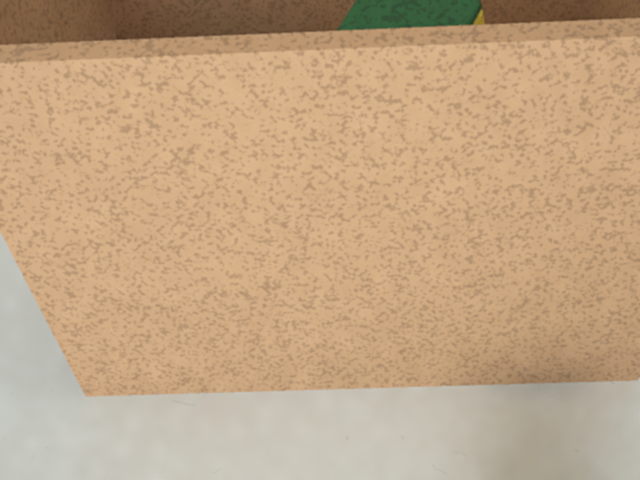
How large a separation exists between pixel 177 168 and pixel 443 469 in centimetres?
20.6

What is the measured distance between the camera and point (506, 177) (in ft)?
1.030

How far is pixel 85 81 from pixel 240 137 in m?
0.058

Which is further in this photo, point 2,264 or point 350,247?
point 2,264

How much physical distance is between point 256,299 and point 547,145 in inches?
5.90

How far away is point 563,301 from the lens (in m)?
0.375

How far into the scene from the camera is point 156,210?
1.072 feet

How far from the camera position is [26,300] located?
48.4 centimetres

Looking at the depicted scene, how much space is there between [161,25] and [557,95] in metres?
0.278

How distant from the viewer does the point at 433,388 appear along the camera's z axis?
0.431 meters

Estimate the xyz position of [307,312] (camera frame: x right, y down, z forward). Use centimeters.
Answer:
(-0.6, 3.5, 38.0)

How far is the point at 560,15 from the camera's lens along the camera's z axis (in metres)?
0.477

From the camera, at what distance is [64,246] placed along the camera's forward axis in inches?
13.51

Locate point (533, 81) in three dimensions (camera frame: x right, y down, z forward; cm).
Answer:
(7.5, -5.5, 27.9)

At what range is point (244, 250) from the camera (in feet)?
1.135

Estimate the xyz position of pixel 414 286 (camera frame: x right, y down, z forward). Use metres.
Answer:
(0.043, 0.021, 0.366)

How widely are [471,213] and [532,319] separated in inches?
3.35

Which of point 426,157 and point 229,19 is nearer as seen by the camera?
point 426,157

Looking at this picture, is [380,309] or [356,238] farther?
[380,309]

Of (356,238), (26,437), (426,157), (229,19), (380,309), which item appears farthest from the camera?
(229,19)

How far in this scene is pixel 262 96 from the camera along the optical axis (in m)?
0.283

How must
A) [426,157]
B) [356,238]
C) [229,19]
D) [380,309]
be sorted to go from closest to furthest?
[426,157] → [356,238] → [380,309] → [229,19]

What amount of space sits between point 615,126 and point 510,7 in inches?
7.95
